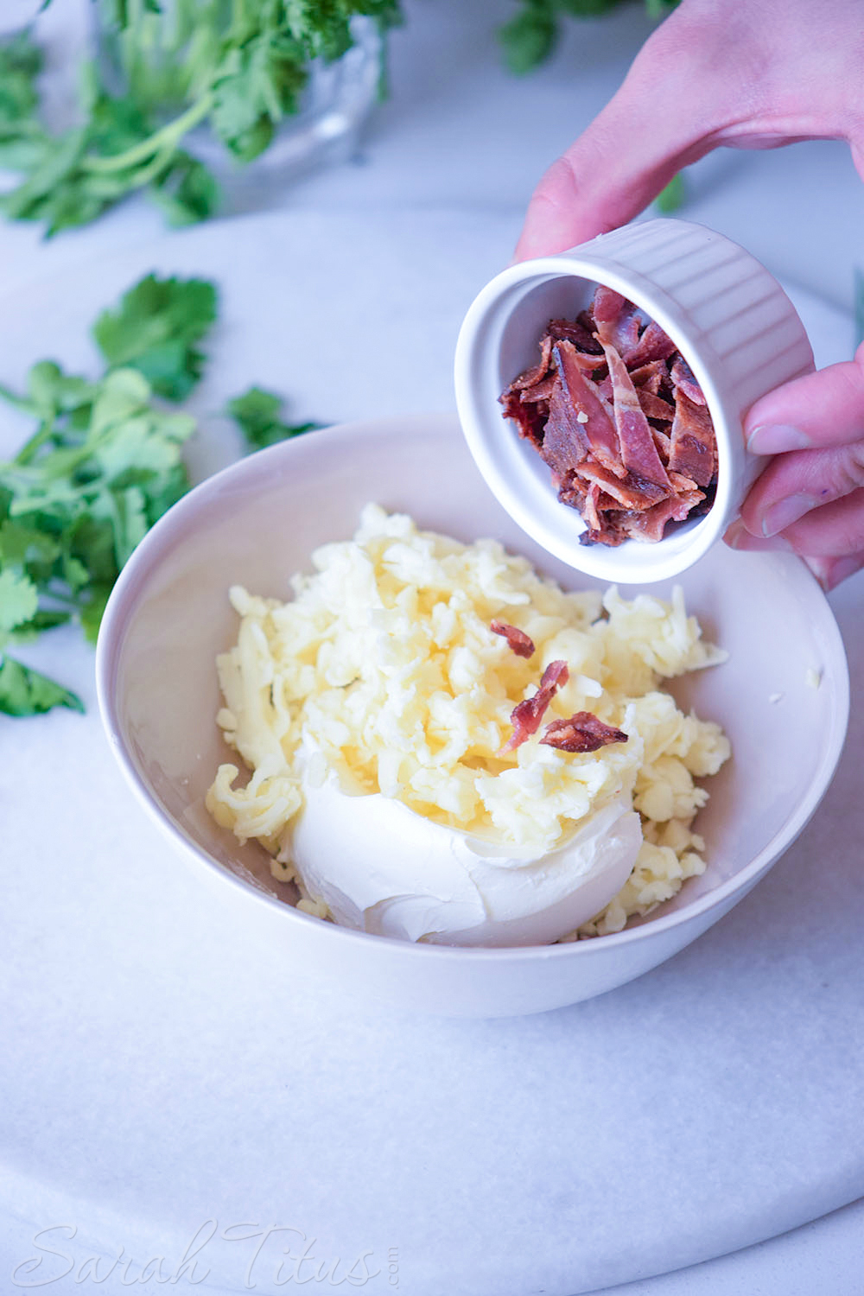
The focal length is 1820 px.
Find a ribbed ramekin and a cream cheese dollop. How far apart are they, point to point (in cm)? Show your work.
Ribbed ramekin: at (702, 331), depth: about 39.0 cm
Cream cheese dollop: at (451, 870), depth: about 41.2 cm
Offset in the image plane: about 13.0 cm
Depth offset = 41.2 - 39.0 = 2.2 cm
Total distance = sqrt(offset in the image plane^2 + depth offset^2) = sqrt(13.0^2 + 2.2^2) = 13.2 cm
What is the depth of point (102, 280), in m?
0.607
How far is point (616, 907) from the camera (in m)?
0.437
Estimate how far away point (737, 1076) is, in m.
0.434
